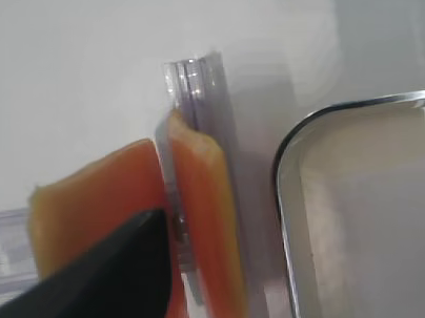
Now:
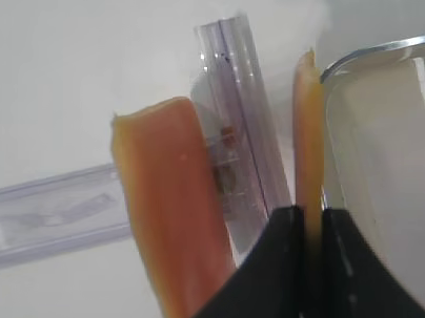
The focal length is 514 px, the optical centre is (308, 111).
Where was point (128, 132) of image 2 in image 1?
[50, 204]
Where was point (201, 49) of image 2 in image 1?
[169, 86]
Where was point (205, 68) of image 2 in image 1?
[173, 106]
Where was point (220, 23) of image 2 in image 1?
[191, 60]
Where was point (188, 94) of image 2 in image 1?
[152, 134]
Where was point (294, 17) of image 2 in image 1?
[272, 58]
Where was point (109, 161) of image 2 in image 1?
hidden
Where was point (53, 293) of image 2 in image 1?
out of view
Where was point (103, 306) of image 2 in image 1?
out of view
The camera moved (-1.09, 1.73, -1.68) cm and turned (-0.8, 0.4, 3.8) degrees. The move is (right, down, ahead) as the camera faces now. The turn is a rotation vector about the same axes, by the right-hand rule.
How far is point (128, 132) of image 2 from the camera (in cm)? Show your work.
Match in image 1: (50, 204)
Lens distortion: small
Corrected for the turn = (50, 204) rotated by (0.8, -0.4, -3.8) degrees = (53, 214)
Parallax in y = 214 - 132 = 82 px
Pixels from centre = 214 - 111 = 103 px
Depth = (focal length * move down - pixels from centre * move ahead) / parallax = (514 * 1.73 - 103 * (-1.68)) / 82 = (889.22 - (-173.04)) / 82 = 1062.26 / 82 = 13.0 cm
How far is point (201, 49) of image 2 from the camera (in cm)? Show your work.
Match in image 1: (169, 86)
Lens distortion: small
Corrected for the turn = (169, 86) rotated by (0.8, -0.4, -3.8) degrees = (163, 88)
Parallax in y = 88 - 49 = 39 px
Pixels from centre = 88 - 111 = -23 px
Depth = (focal length * move down - pixels from centre * move ahead) / parallax = (514 * 1.73 - (-23) * (-1.68)) / 39 = (889.22 - 38.64) / 39 = 850.58 / 39 = 21.8 cm
